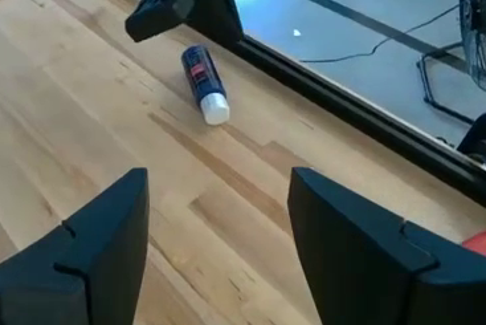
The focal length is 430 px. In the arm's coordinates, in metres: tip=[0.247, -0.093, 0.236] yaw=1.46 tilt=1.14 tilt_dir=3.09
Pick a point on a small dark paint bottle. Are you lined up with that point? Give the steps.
Small dark paint bottle: pixel (203, 81)
Where the gripper would land if it went straight down: below the picture
Error right in the picture: about -0.016 m
Error up in the picture: about 0.274 m
Picture right, in the arm's axes = (cos(yaw), sin(yaw)) = (cos(1.46), sin(1.46)) = (0.111, 0.994)
Picture up, in the arm's axes = (-sin(yaw), cos(yaw)) = (-0.994, 0.111)
Move = error right * picture right + error up * picture up = -0.016 * (0.111, 0.994) + 0.274 * (-0.994, 0.111) = (-0.274, 0.015) m
Goal = tip + move = (0.247, -0.093) + (-0.274, 0.015) = (-0.027, -0.078) m
Length of the move = sqrt((-0.274)^2 + 0.015^2) = 0.274 m
Lined up (within 0.02 m)? 0.274 >= 0.02, so no
